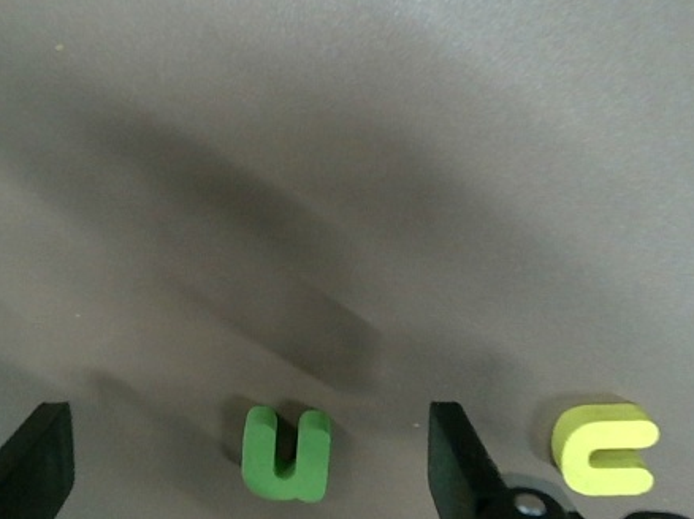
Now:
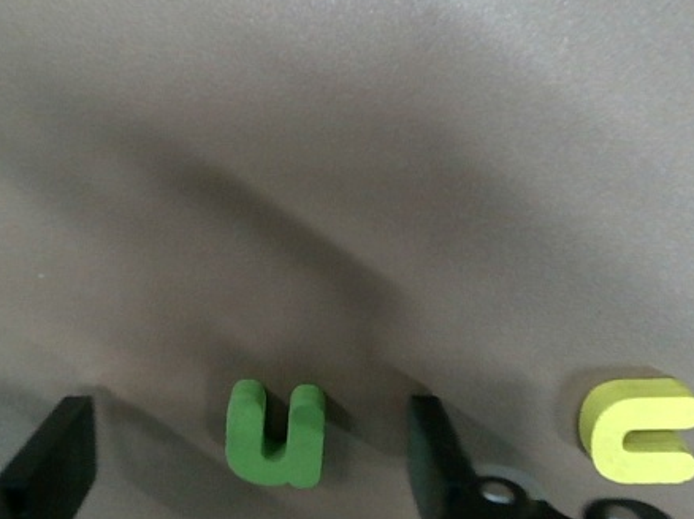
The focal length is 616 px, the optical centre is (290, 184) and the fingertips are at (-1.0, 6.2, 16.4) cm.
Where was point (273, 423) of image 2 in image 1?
[283, 445]
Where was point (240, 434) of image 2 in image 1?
[254, 453]
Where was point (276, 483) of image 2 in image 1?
[286, 498]
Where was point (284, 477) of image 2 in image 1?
[293, 492]
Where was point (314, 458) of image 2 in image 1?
[320, 476]
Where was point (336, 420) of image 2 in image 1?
[338, 439]
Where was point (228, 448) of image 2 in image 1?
[244, 465]
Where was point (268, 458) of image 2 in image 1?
[279, 475]
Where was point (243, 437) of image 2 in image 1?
[257, 456]
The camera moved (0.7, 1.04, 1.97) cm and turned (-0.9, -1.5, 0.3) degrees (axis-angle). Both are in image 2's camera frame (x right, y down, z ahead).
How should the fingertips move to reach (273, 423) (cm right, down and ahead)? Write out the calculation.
Match in image 1: (283, 445)
Lens distortion: small
Corrected for the turn = (283, 445) rotated by (0.9, 1.5, -0.3) degrees = (300, 434)
Disparity in x = 300 - 273 = 27 px
Pixels from centre = 300 - 290 = 10 px
Depth = (focal length * move right - pixels from centre * move ahead) / disparity = (616 * 0.7 - 10 * 1.97) / 27 = (431.2 - 19.7) / 27 = 411.5 / 27 = 15.2 cm
Right of the camera = (x - centre x) * depth / focal length = (273 - 290) * 15.2 / 616 = -0.4 cm
Down from the camera = (y - centre y) * depth / focal length = (423 - 184) * 15.2 / 616 = 5.9 cm
Offset = (right, down, depth) - fingertips = (-0.4, 5.9, 15.2) - (-1.0, 6.2, 16.4) = (0.6, -0.3, -1.2) cm
Would the fingertips close on that exact spot? yes
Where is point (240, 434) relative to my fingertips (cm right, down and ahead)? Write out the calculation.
Match in image 1: (254, 453)
Lens distortion: small
Corrected for the turn = (254, 453) rotated by (0.9, 1.5, -0.3) degrees = (272, 441)
Disparity in x = 272 - 240 = 32 px
Pixels from centre = 272 - 290 = -18 px
Depth = (focal length * move right - pixels from centre * move ahead) / disparity = (616 * 0.7 - (-18) * 1.97) / 32 = (431.2 - (-35.46)) / 32 = 466.66 / 32 = 14.6 cm
Right of the camera = (x - centre x) * depth / focal length = (240 - 290) * 14.6 / 616 = -1.2 cm
Down from the camera = (y - centre y) * depth / focal length = (434 - 184) * 14.6 / 616 = 5.9 cm
Offset = (right, down, depth) - fingertips = (-1.2, 5.9, 14.6) - (-1.0, 6.2, 16.4) = (-0.2, -0.3, -1.8) cm
Would the fingertips close on that exact spot? yes
